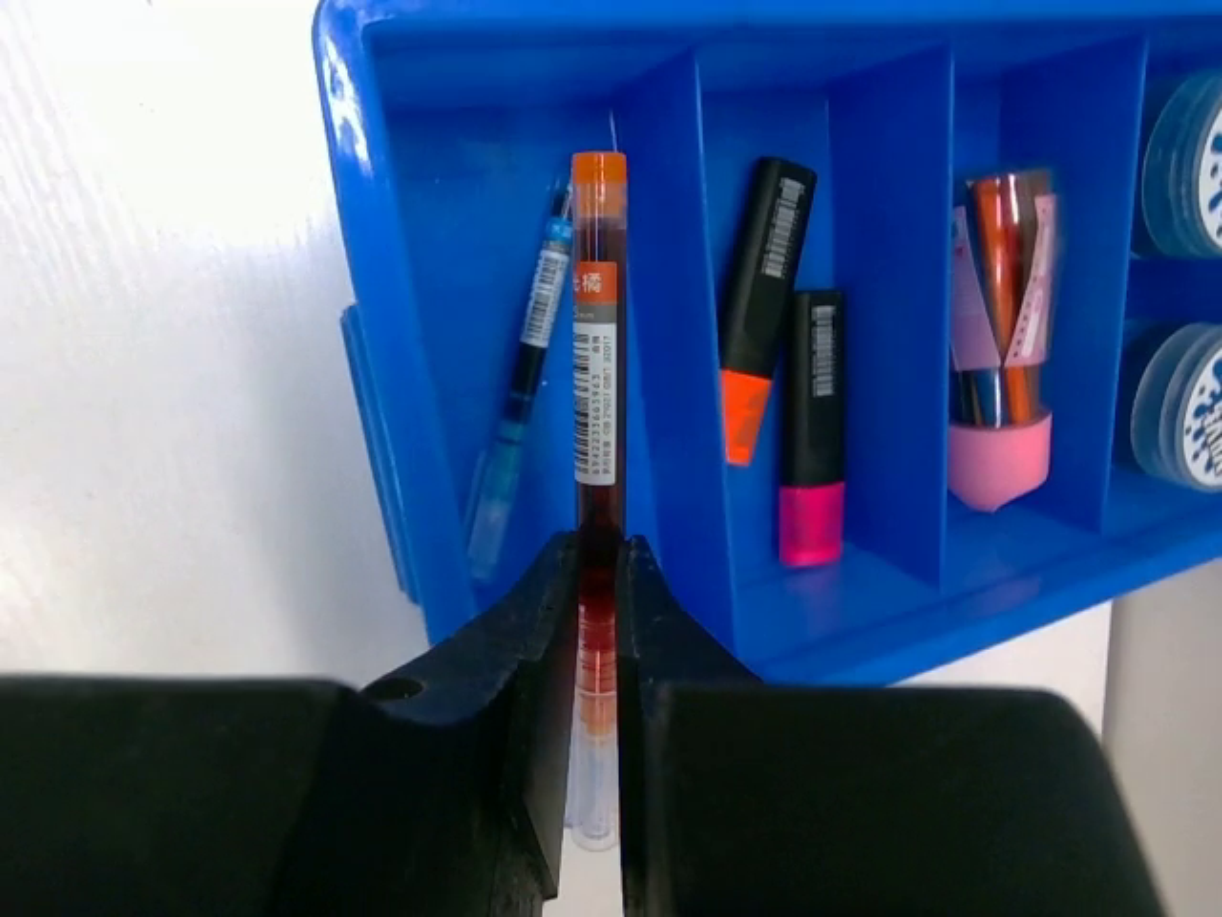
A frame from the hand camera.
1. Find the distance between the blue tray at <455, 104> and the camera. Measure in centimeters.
Somewhere near 21.6 centimeters.
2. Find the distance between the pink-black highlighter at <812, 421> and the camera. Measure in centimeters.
Somewhere near 27.9 centimeters.
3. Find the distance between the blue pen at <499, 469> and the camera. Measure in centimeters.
Somewhere near 24.9 centimeters.
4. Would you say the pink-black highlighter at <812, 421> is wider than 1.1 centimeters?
Yes
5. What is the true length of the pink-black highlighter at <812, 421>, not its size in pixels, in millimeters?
Somewhere around 104 millimeters.
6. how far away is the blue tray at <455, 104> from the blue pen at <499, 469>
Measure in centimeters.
Straight line: 11.2 centimeters.
